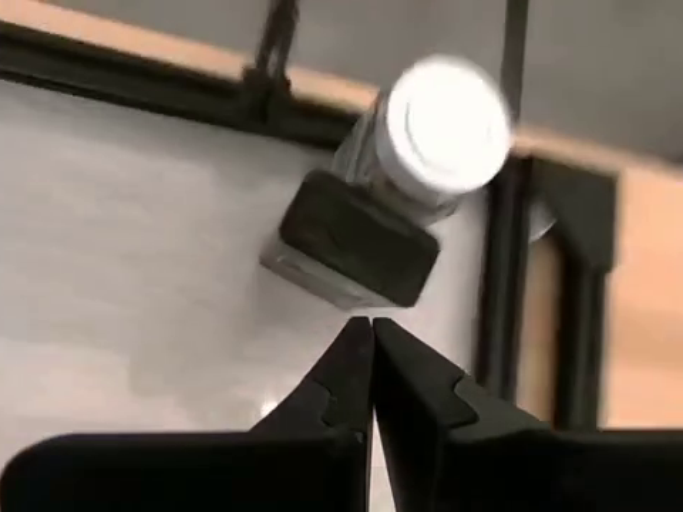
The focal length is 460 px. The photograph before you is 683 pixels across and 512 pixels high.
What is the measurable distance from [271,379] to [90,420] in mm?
87

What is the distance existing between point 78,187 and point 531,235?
249mm

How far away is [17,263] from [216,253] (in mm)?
93

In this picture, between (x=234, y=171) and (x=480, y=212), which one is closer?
(x=234, y=171)

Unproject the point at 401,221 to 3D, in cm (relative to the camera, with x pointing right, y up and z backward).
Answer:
(2.3, 1.4, -18.1)

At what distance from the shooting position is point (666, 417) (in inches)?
11.62

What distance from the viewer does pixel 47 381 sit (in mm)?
210

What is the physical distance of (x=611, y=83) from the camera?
1.455 m

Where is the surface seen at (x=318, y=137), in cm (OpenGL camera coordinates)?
(-1.3, 6.4, -24.7)

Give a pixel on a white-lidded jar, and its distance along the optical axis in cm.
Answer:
[444, 121], 16.0 cm

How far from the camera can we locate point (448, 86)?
0.161 metres

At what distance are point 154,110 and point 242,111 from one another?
4.5 cm

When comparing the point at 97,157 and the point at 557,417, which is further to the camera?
the point at 557,417

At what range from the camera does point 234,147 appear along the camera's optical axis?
0.807 feet

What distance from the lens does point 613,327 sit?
288 mm

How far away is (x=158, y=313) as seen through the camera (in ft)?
0.742

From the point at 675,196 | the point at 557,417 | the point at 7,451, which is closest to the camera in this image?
the point at 7,451

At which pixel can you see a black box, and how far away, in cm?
(350, 243), 17.5 cm

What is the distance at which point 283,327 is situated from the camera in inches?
9.53
